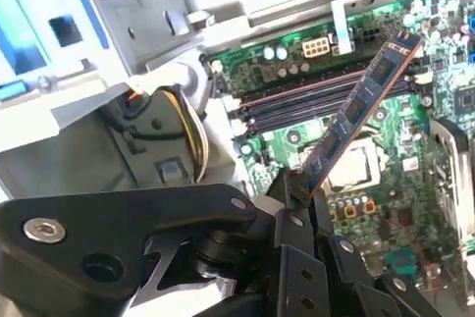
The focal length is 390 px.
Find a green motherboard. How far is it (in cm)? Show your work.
Pixel: (390, 185)
Edge pixels: (363, 13), (440, 281)
Apparent size = sqrt((440 - 363)^2 + (281 - 13)^2) = 279 px
Actual size: about 25.2 cm
Depth = focal length * actual size / apparent size = 390 * 25.2 / 279 = 35.2 cm
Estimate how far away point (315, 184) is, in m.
0.149
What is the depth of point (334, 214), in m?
0.371
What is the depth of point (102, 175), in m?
0.320
